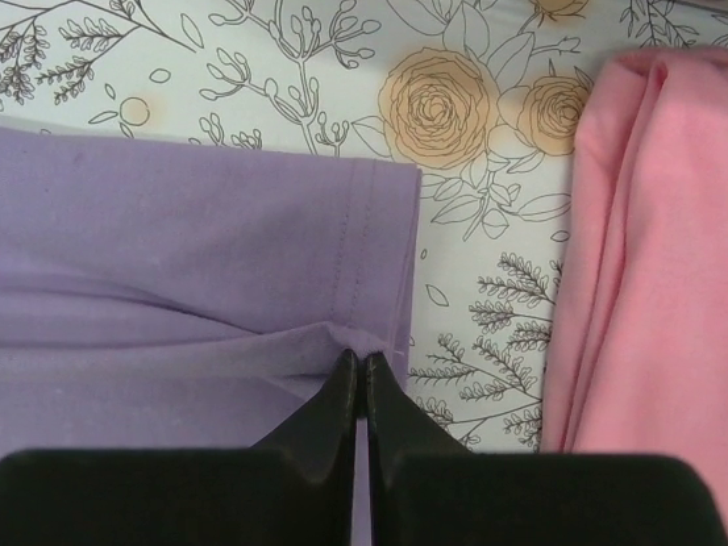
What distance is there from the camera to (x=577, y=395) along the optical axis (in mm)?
165

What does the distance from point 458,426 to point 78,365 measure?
129 mm

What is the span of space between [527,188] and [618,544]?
0.157 meters

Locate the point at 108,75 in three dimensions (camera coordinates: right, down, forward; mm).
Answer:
(-80, -62, 164)

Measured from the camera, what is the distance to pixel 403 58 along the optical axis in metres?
0.169

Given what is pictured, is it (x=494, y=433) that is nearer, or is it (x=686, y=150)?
(x=686, y=150)

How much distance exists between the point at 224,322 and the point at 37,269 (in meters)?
0.060

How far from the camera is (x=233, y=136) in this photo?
0.549ft

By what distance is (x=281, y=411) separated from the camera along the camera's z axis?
17.3 centimetres

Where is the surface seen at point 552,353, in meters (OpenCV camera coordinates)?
(0.064, 0.027, 0.175)

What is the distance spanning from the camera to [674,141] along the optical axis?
0.483 ft

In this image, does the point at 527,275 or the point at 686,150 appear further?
the point at 527,275

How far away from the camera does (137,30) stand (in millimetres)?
163

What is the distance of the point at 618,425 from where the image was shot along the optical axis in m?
0.159

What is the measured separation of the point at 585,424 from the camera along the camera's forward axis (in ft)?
0.524

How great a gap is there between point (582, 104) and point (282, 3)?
10.3cm

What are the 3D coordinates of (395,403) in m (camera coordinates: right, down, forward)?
(0.006, 0.026, 0.102)

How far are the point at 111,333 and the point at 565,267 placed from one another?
0.495ft

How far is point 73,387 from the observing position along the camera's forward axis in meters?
0.168

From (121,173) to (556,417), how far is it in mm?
163

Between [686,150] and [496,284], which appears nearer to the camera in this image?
[686,150]
